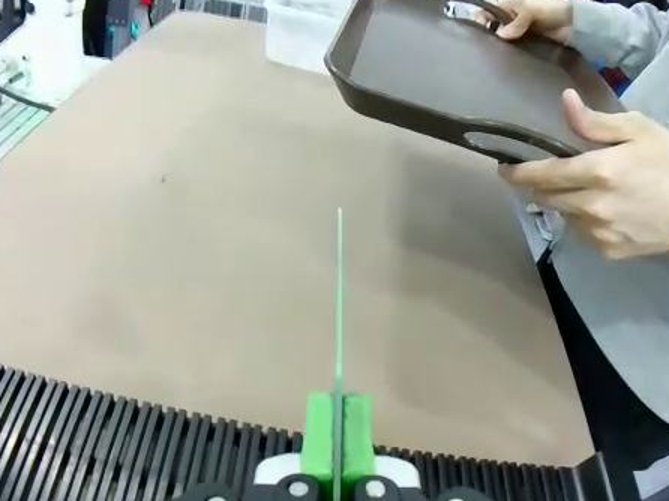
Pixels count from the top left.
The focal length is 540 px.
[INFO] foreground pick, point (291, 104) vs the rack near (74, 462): rack near (74, 462)
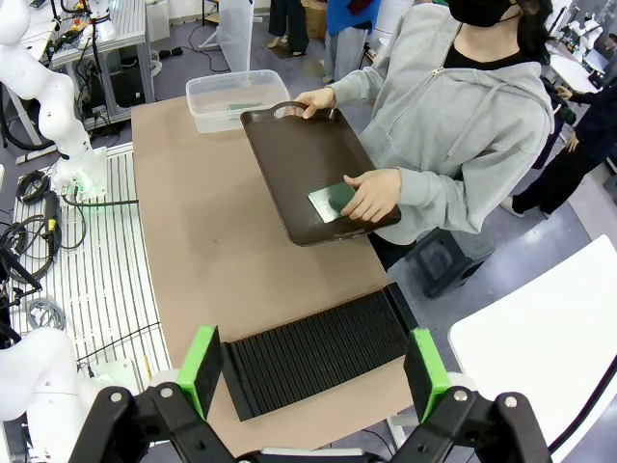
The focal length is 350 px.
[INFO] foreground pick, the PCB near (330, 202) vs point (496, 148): point (496, 148)
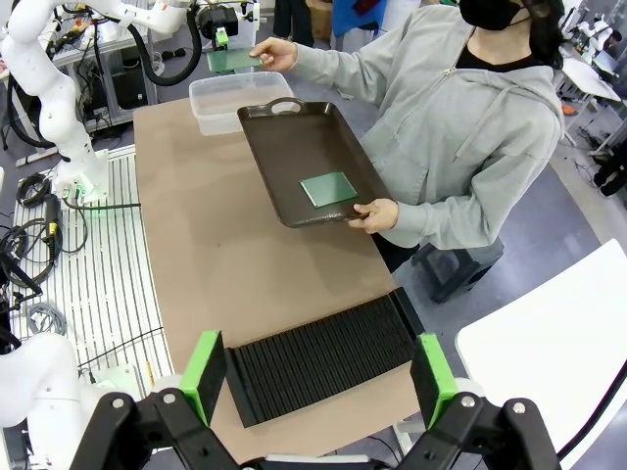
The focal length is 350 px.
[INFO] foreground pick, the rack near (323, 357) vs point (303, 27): rack near (323, 357)
